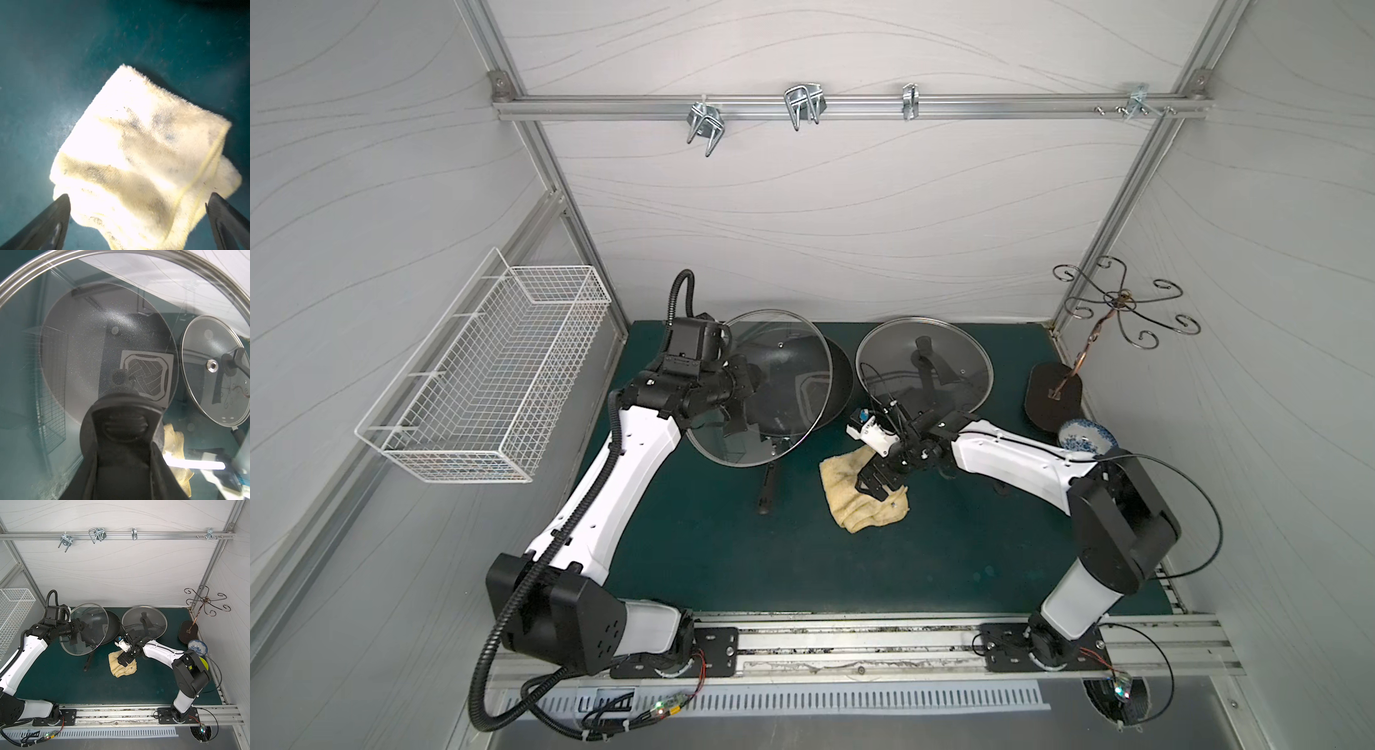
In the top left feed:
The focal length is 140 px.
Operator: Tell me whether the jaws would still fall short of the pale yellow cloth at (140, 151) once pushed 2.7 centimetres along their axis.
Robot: Yep
